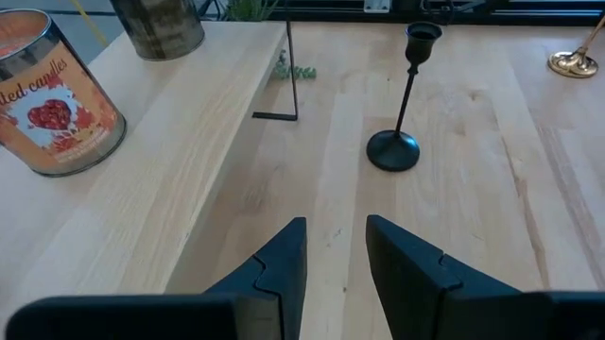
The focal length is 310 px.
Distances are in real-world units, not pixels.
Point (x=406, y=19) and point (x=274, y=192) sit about 18.7 inches from each other.
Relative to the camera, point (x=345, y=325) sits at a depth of 11.3 inches.
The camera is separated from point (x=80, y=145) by 8.5 inches.
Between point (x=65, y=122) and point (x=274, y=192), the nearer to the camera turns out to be point (x=65, y=122).
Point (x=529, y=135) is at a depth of 16.4 inches.
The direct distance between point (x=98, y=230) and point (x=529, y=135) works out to 19.8 inches.
